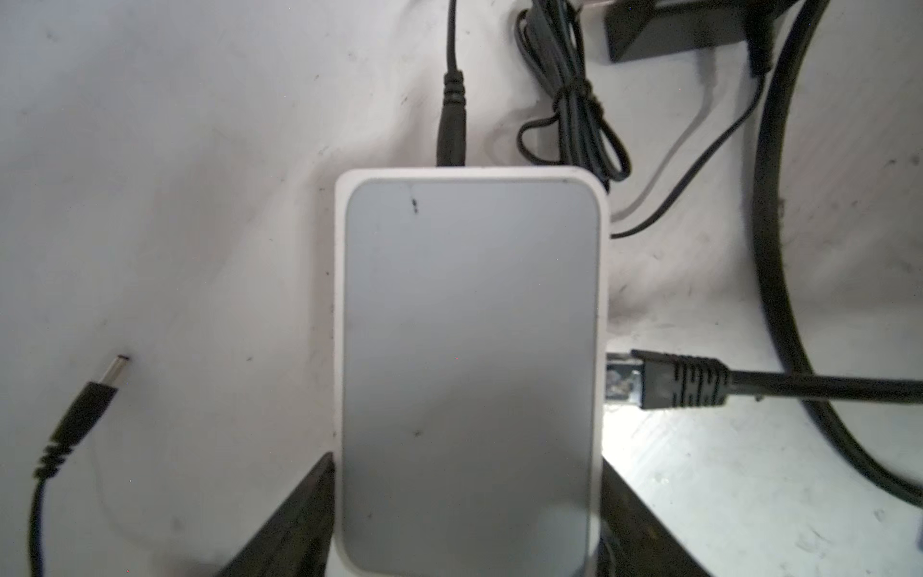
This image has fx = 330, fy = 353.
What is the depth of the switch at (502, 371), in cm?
8.4
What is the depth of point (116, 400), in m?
0.116
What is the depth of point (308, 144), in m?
0.116
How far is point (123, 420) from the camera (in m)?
0.116
